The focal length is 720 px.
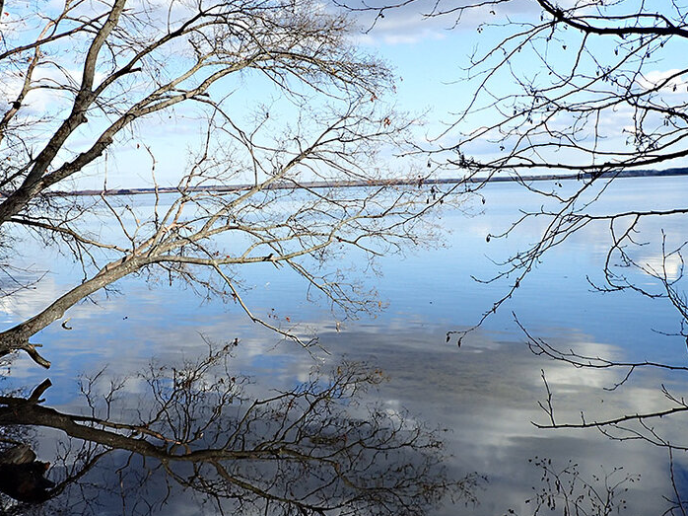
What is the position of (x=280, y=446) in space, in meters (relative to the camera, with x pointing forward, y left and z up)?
(11.55, 1.04, -3.05)

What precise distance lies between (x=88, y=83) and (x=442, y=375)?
31.3 ft

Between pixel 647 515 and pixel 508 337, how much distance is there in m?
10.5

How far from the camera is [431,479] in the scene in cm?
1066

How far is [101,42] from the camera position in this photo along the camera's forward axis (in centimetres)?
1185

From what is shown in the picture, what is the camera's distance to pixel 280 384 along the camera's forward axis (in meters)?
15.2

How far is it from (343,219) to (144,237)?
4507 millimetres

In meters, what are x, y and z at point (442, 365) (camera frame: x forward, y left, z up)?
(16.89, -2.19, -2.47)

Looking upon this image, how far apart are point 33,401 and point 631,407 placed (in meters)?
10.9

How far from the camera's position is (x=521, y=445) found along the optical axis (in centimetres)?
1214

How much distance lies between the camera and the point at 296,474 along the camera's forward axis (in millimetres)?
10701

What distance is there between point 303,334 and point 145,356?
4538mm

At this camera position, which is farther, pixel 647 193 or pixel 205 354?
pixel 647 193

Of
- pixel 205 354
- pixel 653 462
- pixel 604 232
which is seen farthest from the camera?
pixel 604 232

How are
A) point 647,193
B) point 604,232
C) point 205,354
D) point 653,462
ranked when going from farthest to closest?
point 647,193, point 604,232, point 205,354, point 653,462

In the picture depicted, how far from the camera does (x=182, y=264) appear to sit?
46.2ft

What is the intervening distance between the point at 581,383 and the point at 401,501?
23.4 feet

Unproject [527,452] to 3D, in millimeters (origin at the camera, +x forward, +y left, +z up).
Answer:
(11837, -2867, -3088)

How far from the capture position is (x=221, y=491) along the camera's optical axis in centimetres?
1002

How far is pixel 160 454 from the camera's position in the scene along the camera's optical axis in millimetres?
10973

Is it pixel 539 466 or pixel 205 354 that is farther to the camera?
pixel 205 354

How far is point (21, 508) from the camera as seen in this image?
9.20m

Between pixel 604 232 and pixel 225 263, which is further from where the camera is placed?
pixel 604 232
